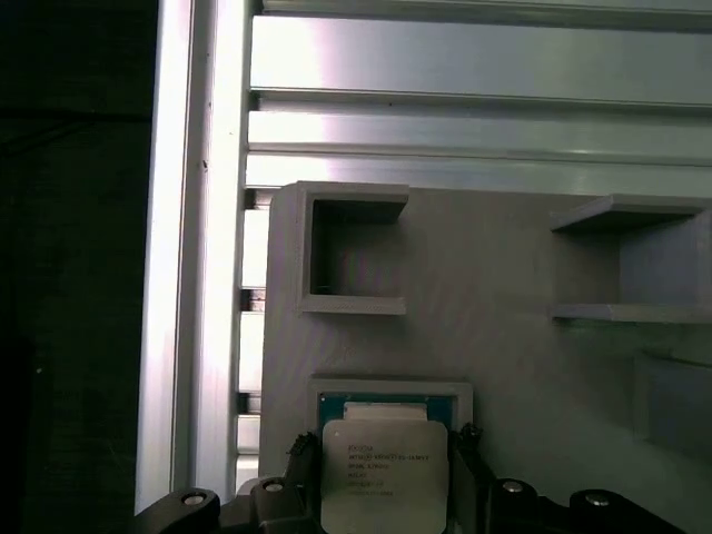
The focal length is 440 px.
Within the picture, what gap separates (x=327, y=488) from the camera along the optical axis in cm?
14.9

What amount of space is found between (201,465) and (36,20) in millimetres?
1274

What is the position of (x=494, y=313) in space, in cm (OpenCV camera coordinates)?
(5.3, 1.5, 16.7)

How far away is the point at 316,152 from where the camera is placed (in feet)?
0.583

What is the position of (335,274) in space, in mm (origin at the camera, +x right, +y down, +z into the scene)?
(-7, 0, 168)

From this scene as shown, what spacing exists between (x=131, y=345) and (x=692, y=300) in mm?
1050

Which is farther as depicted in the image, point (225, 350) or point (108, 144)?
point (108, 144)

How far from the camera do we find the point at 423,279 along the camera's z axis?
0.168 meters

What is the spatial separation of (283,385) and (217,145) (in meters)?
0.098

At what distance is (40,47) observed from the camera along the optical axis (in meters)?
1.015

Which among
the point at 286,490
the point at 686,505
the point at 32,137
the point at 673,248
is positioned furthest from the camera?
the point at 32,137

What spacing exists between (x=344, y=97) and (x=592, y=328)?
0.133 metres

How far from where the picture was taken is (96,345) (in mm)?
980

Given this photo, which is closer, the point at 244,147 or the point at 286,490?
the point at 286,490

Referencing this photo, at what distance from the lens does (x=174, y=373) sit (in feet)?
0.557

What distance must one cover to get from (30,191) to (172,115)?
107.3cm

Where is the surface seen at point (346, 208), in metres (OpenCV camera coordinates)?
(-0.003, -0.021, 0.143)

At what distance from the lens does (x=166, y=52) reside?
0.175 meters

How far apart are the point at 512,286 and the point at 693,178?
0.091 m

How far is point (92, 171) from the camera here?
1.002 metres

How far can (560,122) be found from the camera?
0.589 ft

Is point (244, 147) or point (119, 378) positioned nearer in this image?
point (244, 147)

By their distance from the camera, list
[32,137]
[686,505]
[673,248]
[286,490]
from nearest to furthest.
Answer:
[286,490]
[673,248]
[686,505]
[32,137]
